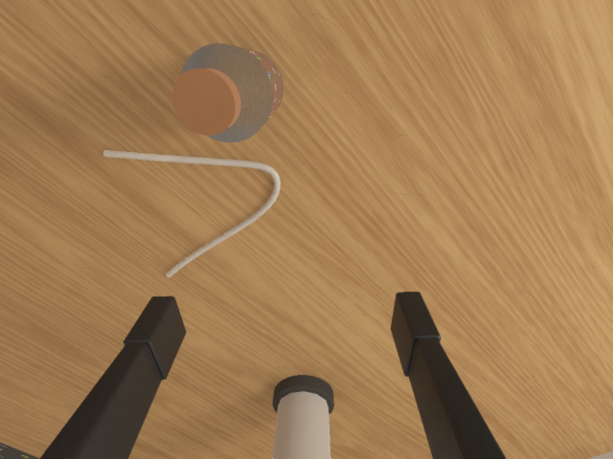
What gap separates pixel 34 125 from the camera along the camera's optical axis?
0.902 ft

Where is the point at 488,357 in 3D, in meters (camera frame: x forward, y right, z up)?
(0.407, 0.245, -0.173)

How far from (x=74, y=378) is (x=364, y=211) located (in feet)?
1.613

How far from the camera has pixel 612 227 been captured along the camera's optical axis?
31.0 centimetres

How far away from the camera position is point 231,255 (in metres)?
0.338

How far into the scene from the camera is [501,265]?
33.6 cm

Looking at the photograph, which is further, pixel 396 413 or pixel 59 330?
pixel 396 413

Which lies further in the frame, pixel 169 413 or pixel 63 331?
pixel 169 413

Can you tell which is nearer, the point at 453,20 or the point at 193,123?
the point at 193,123

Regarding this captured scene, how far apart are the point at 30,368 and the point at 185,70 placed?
0.524 metres

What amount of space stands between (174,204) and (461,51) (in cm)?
29.1

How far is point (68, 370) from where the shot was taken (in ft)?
1.448

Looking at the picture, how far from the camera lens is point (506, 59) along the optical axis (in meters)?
0.242

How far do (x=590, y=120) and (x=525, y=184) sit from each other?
68 millimetres

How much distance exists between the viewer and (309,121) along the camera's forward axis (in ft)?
0.879

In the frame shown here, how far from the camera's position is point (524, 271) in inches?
13.34

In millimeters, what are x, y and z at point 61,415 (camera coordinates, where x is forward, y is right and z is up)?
(497, -403, -307)
